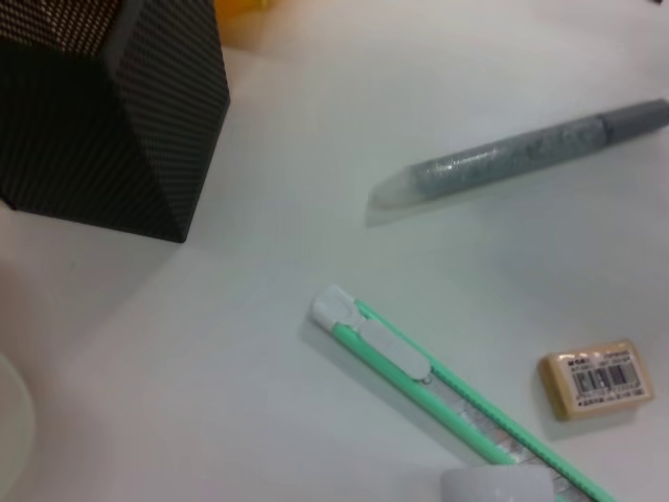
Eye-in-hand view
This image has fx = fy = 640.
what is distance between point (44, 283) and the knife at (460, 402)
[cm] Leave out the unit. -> 15.9
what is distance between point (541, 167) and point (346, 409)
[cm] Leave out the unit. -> 12.9
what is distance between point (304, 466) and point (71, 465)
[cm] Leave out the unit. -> 7.8
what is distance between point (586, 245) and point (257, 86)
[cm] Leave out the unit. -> 15.2
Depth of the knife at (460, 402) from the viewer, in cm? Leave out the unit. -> 22.6
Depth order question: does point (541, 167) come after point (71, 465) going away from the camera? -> Yes.
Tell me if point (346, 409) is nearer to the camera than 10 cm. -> No.
